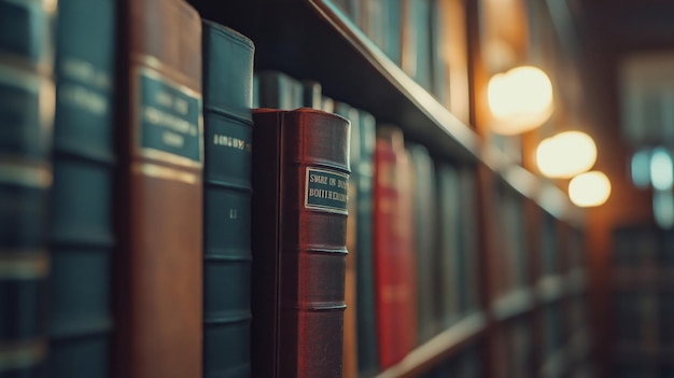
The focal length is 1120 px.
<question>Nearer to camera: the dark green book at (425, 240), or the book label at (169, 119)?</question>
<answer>book label</answer>
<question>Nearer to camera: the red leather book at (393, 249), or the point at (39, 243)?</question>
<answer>point at (39, 243)</answer>
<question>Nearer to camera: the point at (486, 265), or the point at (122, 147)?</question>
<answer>point at (122, 147)</answer>
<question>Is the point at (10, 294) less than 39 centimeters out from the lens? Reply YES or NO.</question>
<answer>NO.</answer>
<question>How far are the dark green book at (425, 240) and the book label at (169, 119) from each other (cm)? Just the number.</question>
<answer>62.3</answer>
